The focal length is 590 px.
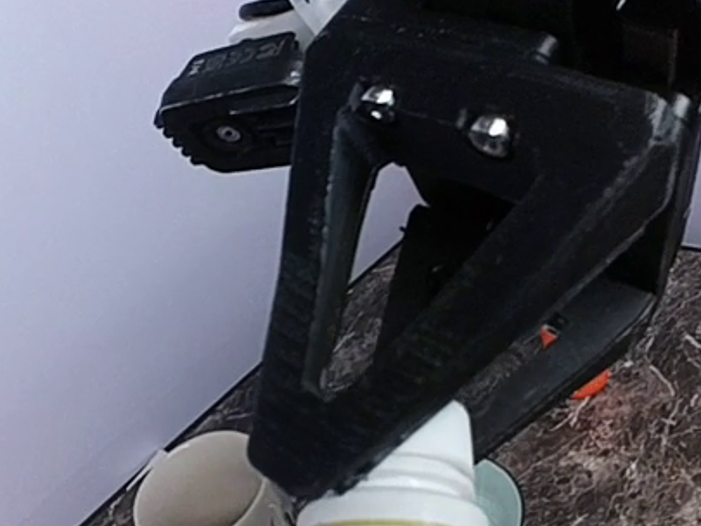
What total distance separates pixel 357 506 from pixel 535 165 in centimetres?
5.7

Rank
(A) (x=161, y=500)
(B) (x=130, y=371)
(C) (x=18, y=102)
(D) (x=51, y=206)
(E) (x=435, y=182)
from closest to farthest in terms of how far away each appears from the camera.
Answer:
1. (E) (x=435, y=182)
2. (A) (x=161, y=500)
3. (C) (x=18, y=102)
4. (D) (x=51, y=206)
5. (B) (x=130, y=371)

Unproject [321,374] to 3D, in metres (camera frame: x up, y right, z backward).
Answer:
(-0.018, -0.005, -0.095)

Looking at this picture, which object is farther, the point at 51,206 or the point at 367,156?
the point at 51,206

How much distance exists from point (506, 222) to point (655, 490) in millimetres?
381

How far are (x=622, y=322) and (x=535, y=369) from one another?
23 mm

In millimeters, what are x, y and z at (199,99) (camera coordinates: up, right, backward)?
(44, -41, -154)

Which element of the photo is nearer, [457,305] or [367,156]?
[457,305]

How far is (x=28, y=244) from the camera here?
1.617 ft

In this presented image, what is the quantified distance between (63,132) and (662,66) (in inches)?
21.07

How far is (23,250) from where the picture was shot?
1.606 ft

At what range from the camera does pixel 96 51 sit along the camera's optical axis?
514 mm

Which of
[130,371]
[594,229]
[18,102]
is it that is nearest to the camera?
[594,229]

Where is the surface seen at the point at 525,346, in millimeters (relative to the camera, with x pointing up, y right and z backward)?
(-19, 39, -129)

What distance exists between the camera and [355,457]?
0.084m

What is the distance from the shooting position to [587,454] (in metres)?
0.414

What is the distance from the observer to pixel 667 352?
0.472 m

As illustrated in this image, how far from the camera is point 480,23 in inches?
3.55

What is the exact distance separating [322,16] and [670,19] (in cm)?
9.3

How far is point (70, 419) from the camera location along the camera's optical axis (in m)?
0.532

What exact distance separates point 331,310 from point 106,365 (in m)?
0.527

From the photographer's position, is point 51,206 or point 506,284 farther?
point 51,206

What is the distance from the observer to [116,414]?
1.866 ft
